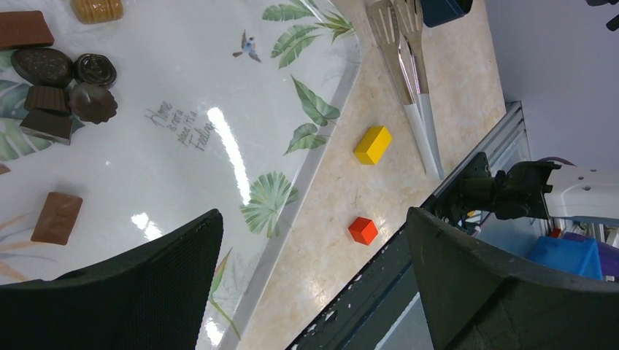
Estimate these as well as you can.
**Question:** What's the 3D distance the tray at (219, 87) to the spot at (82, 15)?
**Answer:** Measured point to point, the tray at (219, 87) and the spot at (82, 15) are 4.5 inches apart.

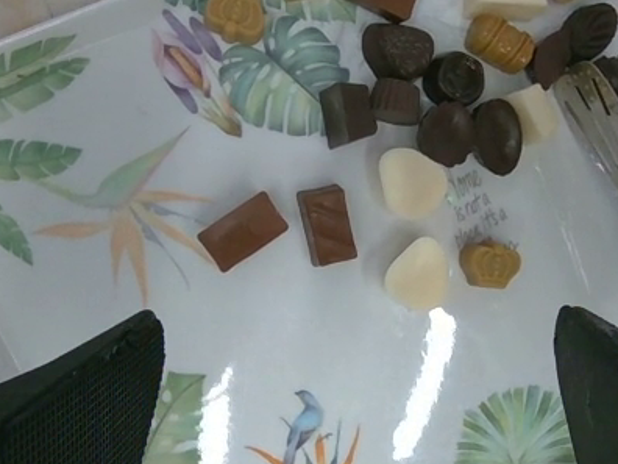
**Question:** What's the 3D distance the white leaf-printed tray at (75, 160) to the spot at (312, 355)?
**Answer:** Measured point to point, the white leaf-printed tray at (75, 160) and the spot at (312, 355) are 5.5 inches apart.

